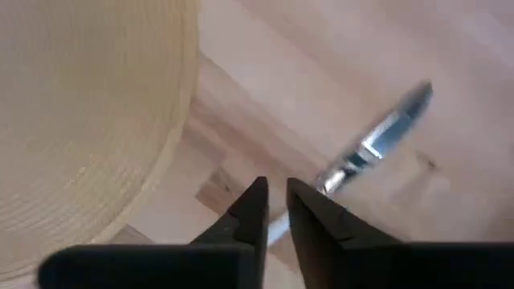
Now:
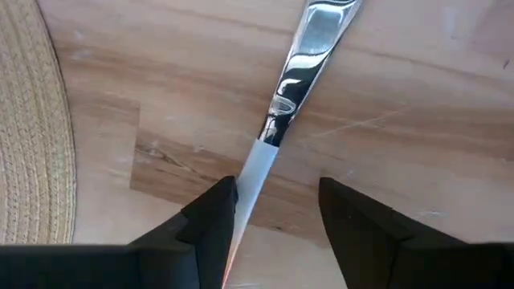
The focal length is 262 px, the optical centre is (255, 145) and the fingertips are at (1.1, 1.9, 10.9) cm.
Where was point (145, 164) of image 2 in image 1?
[212, 187]
